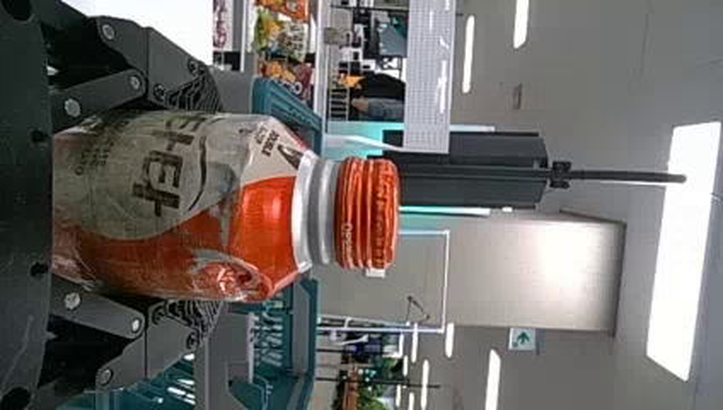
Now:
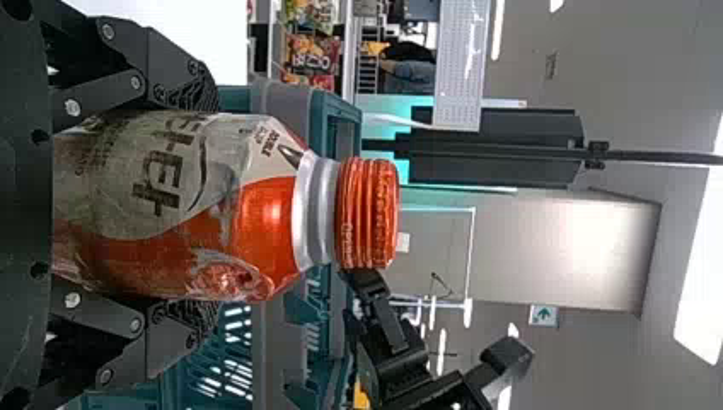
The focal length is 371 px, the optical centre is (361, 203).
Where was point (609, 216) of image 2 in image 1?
[578, 235]
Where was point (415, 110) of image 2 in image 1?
[386, 133]
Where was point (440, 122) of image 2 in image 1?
[411, 144]
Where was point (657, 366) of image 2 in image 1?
[633, 385]
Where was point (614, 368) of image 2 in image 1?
[593, 390]
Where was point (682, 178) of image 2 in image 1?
[642, 198]
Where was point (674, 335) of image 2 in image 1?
[647, 353]
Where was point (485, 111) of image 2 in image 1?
[453, 135]
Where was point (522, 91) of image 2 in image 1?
[490, 119]
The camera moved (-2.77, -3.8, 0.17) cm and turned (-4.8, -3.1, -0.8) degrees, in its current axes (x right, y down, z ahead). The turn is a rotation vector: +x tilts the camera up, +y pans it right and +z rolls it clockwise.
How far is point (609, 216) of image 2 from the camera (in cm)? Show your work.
In image 1: (578, 235)
Lens distortion: small
With the camera's turn undone = (578, 235) rotated by (4.8, 3.1, 0.8) degrees = (605, 208)
Disparity in y = 208 - 216 = -8 px, too small to triangulate
Depth by eye ≈ 224.5 cm
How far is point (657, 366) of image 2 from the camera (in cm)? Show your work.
In image 1: (633, 385)
Lens distortion: small
With the camera's turn undone = (633, 385) rotated by (4.8, 3.1, 0.8) degrees = (652, 358)
Disparity in y = 358 - 366 = -8 px, too small to triangulate
Depth by eye ≈ 216.0 cm
